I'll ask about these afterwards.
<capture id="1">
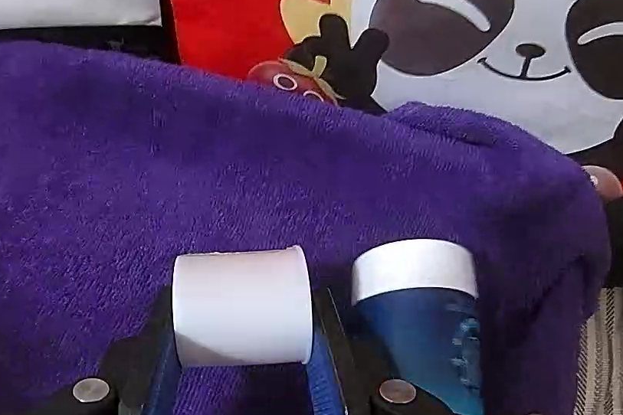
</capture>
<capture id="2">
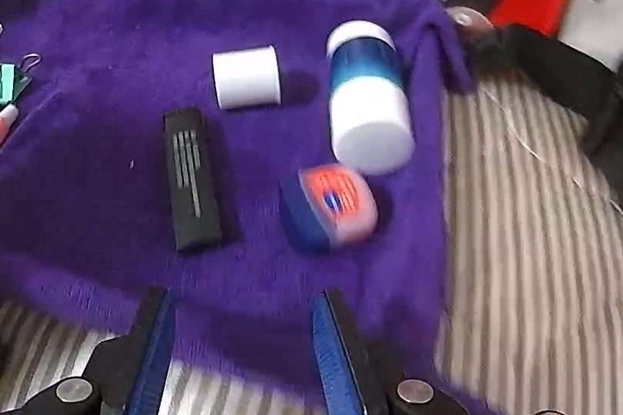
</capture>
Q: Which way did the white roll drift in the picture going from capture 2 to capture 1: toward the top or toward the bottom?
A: toward the bottom
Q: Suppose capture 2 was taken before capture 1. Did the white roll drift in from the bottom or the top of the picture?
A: the top
